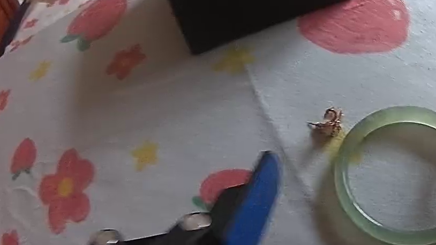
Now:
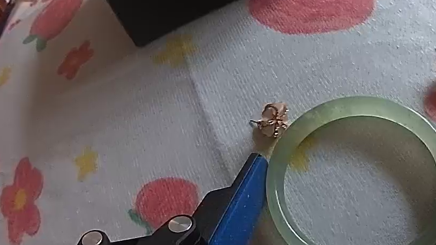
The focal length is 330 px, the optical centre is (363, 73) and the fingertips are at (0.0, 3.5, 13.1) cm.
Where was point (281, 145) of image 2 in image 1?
[347, 142]
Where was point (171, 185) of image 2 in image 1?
[236, 175]
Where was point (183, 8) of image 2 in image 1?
[241, 24]
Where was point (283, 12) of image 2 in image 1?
[330, 34]
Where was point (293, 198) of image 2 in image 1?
[352, 184]
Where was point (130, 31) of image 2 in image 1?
[190, 41]
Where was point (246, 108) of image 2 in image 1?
[305, 112]
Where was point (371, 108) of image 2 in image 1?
[412, 116]
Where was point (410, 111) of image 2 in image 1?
out of view
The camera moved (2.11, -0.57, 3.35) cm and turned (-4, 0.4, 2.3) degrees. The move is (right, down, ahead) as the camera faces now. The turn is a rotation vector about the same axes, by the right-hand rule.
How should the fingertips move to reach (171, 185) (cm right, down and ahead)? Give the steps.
In image 1: (236, 175)
Lens distortion: too large to triangulate
Depth: about 11.8 cm
Right of the camera: about -8.2 cm
Down from the camera: about 4.8 cm
Offset = (right, down, depth) - fingertips = (-8.2, 4.8, 11.8) - (0.0, 3.5, 13.1) = (-8.2, 1.3, -1.3) cm
If I closed now, would that point be between the fingertips? no
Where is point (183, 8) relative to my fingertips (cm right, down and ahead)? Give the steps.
In image 1: (241, 24)
Lens distortion: too large to triangulate
Depth: about 16.9 cm
Right of the camera: about -10.4 cm
Down from the camera: about -3.8 cm
Offset = (right, down, depth) - fingertips = (-10.4, -3.8, 16.9) - (0.0, 3.5, 13.1) = (-10.4, -7.3, 3.8) cm
If I closed now, would that point be between the fingertips? no
